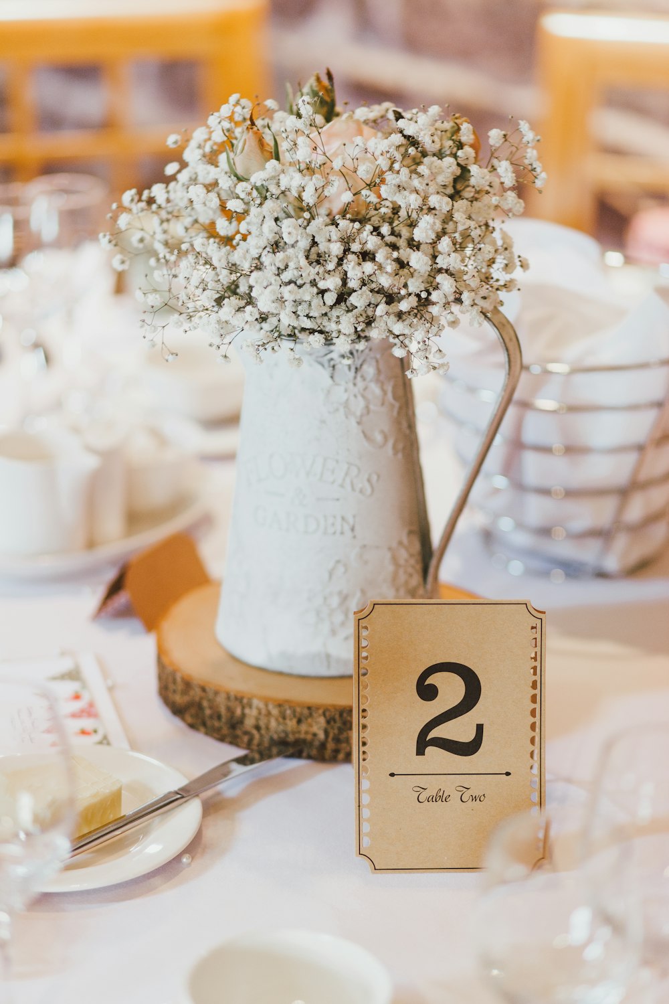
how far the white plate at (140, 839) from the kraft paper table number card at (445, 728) ~16.9cm
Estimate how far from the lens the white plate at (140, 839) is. ~87.4cm
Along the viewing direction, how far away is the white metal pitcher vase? ~94.5cm
